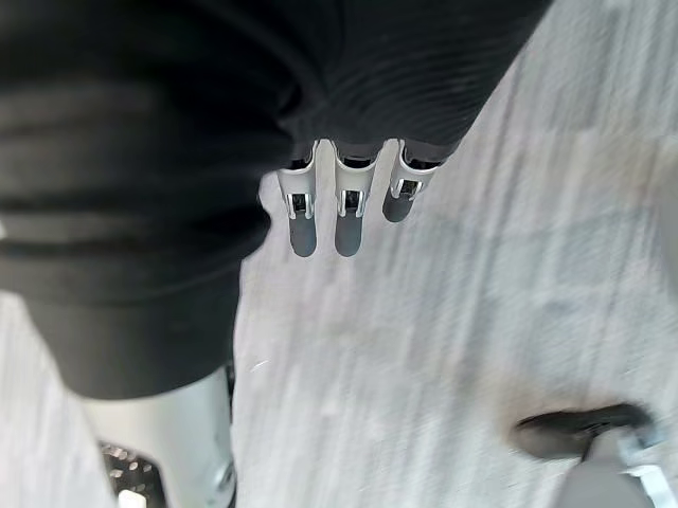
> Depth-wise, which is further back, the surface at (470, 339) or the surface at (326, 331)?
The surface at (326, 331)
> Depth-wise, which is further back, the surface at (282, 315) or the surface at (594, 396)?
The surface at (282, 315)
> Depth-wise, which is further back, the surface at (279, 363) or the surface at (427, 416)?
The surface at (279, 363)
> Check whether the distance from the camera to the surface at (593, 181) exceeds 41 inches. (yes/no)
No
